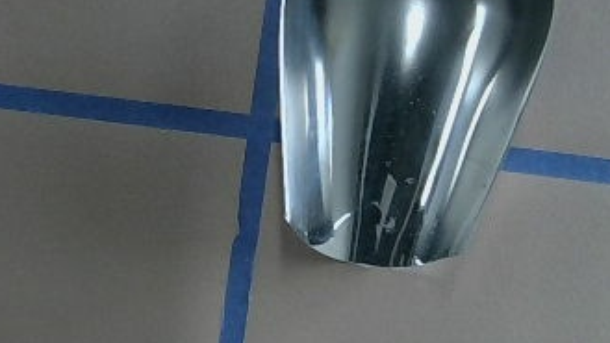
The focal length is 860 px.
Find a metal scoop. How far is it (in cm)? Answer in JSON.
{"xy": [416, 76], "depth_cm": 31.8}
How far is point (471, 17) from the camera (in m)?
0.31
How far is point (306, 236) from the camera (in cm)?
33.5
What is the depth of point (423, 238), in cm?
32.8
